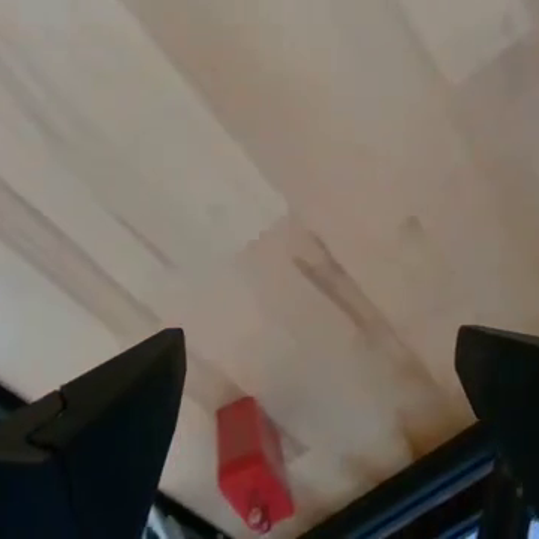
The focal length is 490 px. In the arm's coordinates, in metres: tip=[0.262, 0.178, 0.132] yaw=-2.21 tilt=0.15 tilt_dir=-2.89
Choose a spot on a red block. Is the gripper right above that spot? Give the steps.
Red block: pixel (255, 487)
Spot straight below the gripper: (270, 178)
Error right in the image ≈ -0.014 m
Error up in the image ≈ -0.150 m
Image right, in the arm's axes = (cos(yaw), sin(yaw)) = (cos(-2.21), sin(-2.21)) = (-0.597, -0.803)
Image up, in the arm's axes = (-sin(yaw), cos(yaw)) = (0.803, -0.597)
Move = error right · image right + error up · image up = -0.014 · (-0.597, -0.803) + (-0.150) · (0.803, -0.597) = (-0.112, 0.101) m
Goal = tip + move = (0.262, 0.178) + (-0.112, 0.101) = (0.150, 0.279) m
Length of the move = √((-0.112)² + 0.101²) = 0.151 m
Lined up (within 0.02 m)? 0.151 ≥ 0.02, so no
